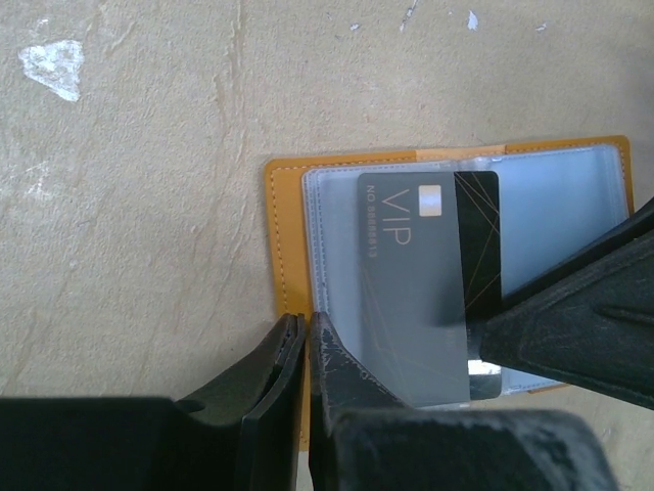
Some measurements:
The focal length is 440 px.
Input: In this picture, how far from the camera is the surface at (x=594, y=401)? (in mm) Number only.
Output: 210
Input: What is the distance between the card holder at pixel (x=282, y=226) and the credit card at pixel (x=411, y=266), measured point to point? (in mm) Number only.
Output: 48
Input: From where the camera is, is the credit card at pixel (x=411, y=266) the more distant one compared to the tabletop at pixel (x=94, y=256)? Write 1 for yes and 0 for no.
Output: 1
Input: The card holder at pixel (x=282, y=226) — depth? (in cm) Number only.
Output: 15.0
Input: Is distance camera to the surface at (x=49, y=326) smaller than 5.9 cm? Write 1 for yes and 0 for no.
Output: 0
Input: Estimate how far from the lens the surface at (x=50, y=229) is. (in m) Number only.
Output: 0.128
